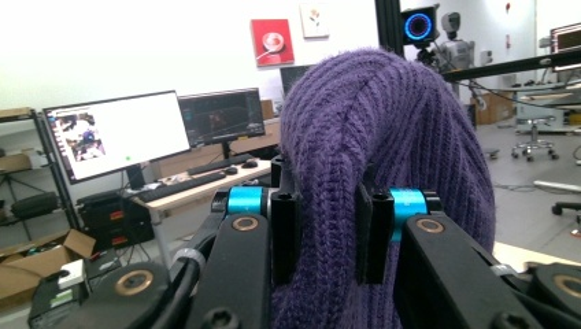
**How much deeper does point [73, 32] sit in the image than point [498, 224] in cm?**
48 centimeters

**Looking at this photo, is point [529, 192] or point [215, 47] farther from where the picture was taken?**
point [215, 47]

**Do you think point [213, 191] or point [124, 225] is closer to the camera?**
point [213, 191]

**If I drew a straight line from point [213, 191] to point [529, 192], how long would it be in cm?**
241 centimeters

**What is the distance between the camera and point [58, 51] in cm?**
239 centimeters

